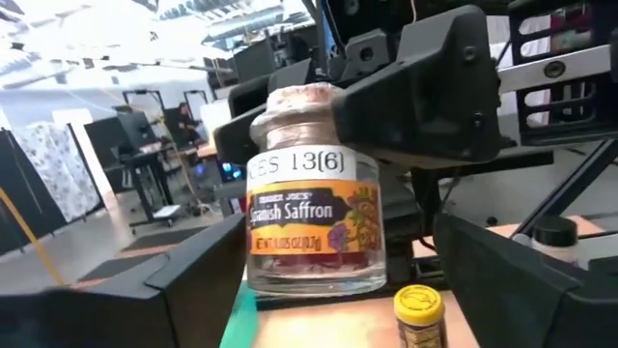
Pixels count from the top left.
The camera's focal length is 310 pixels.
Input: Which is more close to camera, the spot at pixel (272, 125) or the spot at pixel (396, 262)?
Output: The spot at pixel (272, 125).
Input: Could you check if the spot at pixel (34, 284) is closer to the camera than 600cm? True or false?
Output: True.
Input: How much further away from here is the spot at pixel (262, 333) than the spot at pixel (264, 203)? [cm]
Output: 40.4cm.
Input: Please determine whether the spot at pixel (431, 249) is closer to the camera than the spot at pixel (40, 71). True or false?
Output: True.
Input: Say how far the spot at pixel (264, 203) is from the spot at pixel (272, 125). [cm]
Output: 2.2cm.
